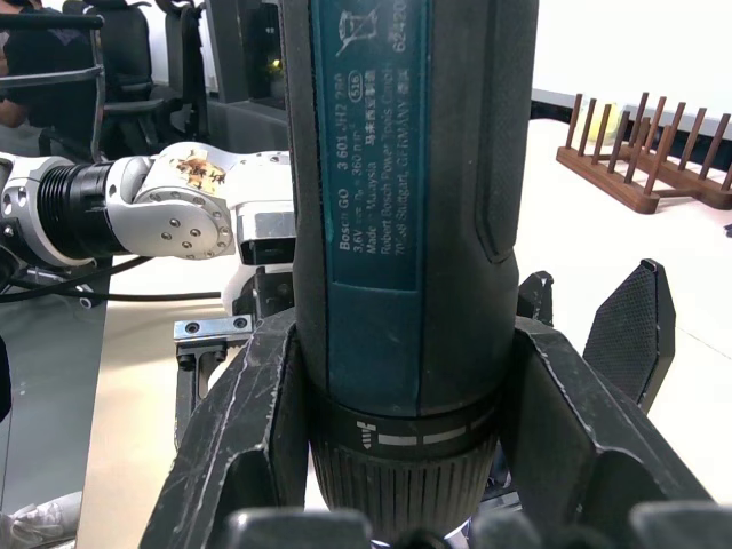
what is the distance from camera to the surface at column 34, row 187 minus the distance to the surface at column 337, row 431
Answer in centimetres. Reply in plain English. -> Looks like 16 cm.
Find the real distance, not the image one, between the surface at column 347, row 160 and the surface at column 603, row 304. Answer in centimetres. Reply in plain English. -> approx 12 cm
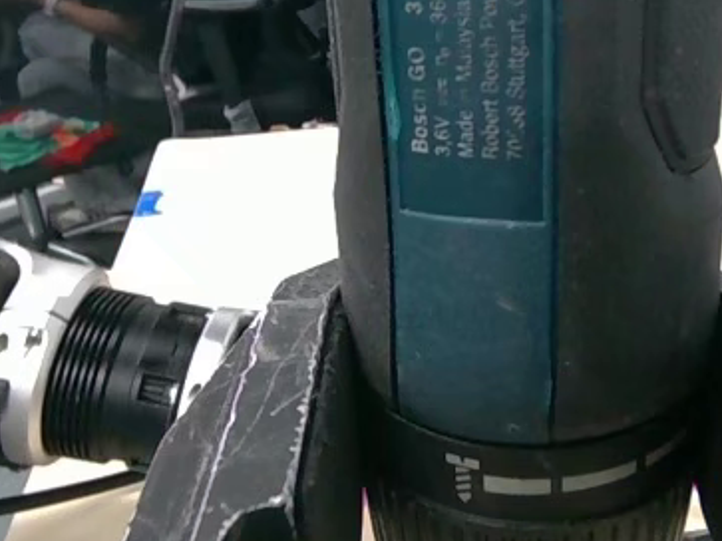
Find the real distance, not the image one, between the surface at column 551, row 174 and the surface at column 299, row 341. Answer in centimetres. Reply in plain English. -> approx 3 cm
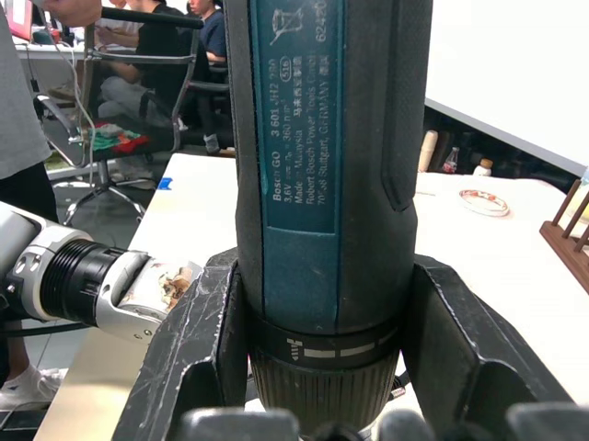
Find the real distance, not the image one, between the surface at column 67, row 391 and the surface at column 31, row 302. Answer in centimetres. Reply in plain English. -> approx 8 cm
